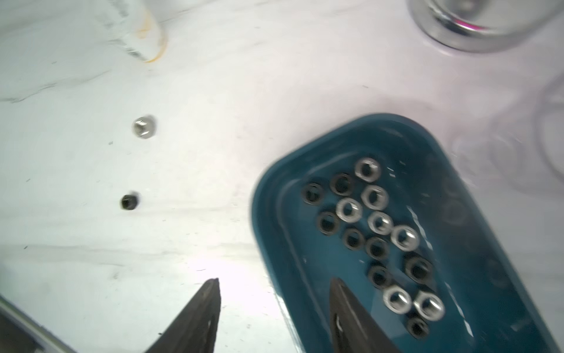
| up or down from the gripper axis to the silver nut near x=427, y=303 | Down. |
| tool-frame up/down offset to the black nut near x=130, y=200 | Down by 5 centimetres. |
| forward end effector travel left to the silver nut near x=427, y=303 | 6 centimetres. |
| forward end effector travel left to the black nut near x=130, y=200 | 16 centimetres. |
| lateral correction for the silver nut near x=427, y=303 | Right. |
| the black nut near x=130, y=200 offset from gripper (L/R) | Left by 20 centimetres. |
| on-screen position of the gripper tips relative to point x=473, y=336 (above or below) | Above. |
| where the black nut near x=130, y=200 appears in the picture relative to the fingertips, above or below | Above. |
